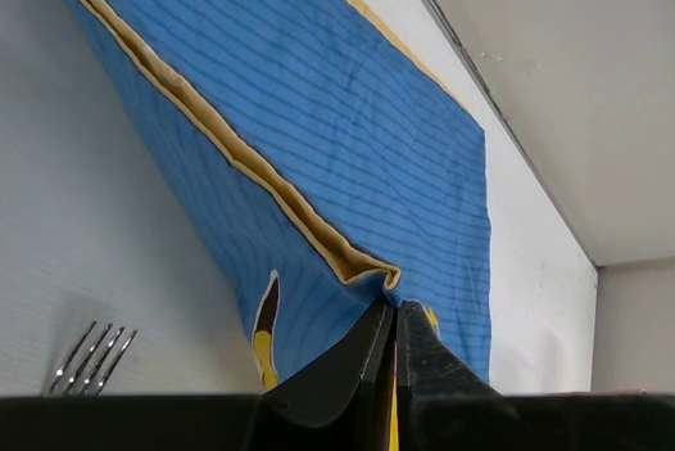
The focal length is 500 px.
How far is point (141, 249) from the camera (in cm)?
27.1
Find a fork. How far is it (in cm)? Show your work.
Pixel: (75, 380)
Endpoints: (71, 350), (110, 374)
Apparent span = √((110 − 71)² + (374 − 350)²) = 46 px
Physical span ≈ 2.2 cm
Depth = focal length × physical span / apparent span = 500 × 2.2 / 46 = 23.9 cm
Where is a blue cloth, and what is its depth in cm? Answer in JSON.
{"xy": [383, 153], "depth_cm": 45.1}
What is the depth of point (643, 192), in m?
0.81
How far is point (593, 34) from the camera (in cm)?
57.6
